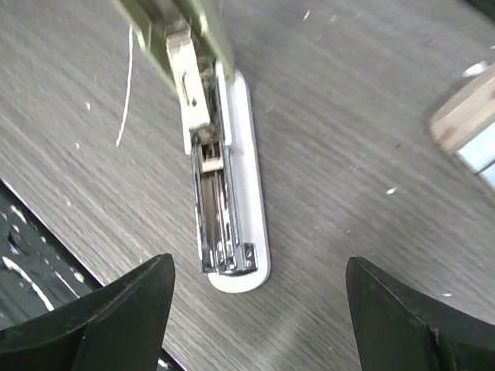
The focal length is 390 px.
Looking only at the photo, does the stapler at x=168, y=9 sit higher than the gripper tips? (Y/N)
Y
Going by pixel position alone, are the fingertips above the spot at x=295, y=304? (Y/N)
Y
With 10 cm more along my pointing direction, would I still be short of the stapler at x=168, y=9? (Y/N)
N
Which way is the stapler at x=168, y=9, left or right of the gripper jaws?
left
